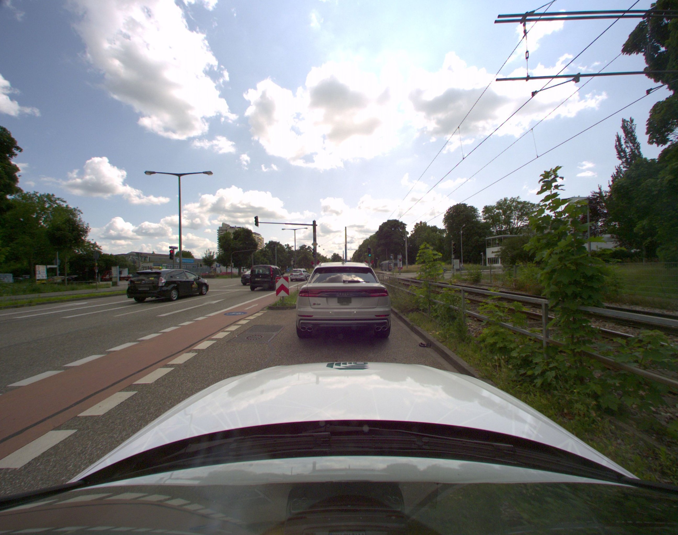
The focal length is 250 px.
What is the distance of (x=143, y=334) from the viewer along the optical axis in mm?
5997

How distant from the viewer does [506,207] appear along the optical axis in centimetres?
6940

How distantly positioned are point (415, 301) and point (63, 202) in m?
72.9

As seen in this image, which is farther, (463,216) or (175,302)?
(463,216)

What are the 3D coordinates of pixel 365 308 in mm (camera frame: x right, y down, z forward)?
(408, 787, 4754)

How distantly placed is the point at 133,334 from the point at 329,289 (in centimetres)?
495

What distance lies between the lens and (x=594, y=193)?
22132 mm

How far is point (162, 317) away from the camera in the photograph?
818 cm

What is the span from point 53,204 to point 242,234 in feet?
111

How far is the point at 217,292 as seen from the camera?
17.0 meters

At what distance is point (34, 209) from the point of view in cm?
4475

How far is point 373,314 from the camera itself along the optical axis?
4.77 metres

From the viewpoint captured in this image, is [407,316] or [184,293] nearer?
[407,316]

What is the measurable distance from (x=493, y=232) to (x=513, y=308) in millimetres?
88740

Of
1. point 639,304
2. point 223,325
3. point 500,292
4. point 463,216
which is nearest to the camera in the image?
point 500,292

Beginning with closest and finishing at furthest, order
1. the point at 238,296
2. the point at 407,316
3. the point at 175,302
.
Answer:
the point at 407,316 → the point at 175,302 → the point at 238,296

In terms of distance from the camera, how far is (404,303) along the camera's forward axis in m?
8.07

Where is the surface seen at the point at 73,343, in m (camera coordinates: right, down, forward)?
(-5.63, 1.59, 5.29)

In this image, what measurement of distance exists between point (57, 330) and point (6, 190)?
59.0ft

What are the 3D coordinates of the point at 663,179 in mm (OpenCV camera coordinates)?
(11756, -3151, 9328)

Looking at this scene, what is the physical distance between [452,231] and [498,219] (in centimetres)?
1185

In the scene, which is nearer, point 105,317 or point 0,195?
point 105,317

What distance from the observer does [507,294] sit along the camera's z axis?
3.55 metres
